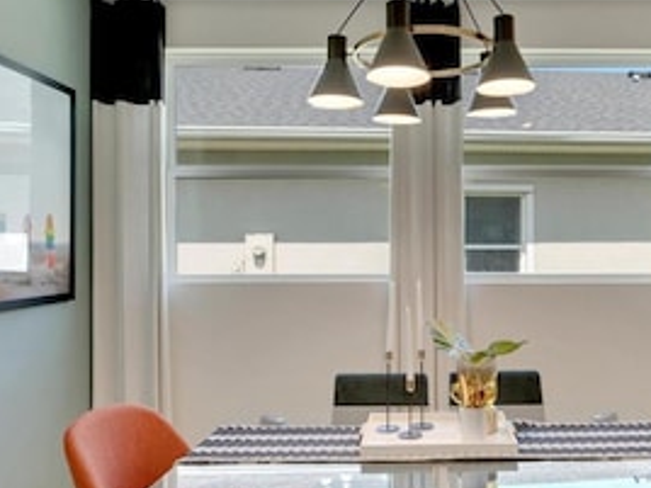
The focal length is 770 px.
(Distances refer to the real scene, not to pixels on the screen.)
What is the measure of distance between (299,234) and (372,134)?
62 centimetres

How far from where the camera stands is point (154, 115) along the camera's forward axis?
3.83m

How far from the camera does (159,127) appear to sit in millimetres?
3845

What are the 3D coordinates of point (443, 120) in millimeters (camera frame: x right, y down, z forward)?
(581, -601, 3716)

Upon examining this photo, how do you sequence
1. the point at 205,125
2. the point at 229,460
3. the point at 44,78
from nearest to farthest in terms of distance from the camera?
the point at 229,460, the point at 44,78, the point at 205,125

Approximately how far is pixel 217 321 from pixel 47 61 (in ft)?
4.54

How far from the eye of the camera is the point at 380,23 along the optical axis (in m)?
3.79

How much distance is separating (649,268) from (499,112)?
74.4 inches

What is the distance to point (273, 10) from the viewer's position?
386 centimetres

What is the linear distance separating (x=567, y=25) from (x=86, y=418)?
277 centimetres

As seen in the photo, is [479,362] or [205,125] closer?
[479,362]

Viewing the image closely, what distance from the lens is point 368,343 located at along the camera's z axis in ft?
12.6

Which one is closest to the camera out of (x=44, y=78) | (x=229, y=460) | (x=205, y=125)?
(x=229, y=460)

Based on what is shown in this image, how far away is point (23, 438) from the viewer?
3.29 metres

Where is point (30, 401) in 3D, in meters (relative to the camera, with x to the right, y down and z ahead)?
(-1.16, 0.64, 3.35)

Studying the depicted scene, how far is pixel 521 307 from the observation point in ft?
12.3

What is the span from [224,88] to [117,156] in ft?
2.04

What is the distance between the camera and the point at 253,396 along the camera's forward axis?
3.89 meters

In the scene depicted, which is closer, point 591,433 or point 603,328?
point 591,433

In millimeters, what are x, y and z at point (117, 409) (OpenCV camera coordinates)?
(-603, 494, 2440)

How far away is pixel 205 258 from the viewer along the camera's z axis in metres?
4.00

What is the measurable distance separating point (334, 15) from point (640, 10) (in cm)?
150
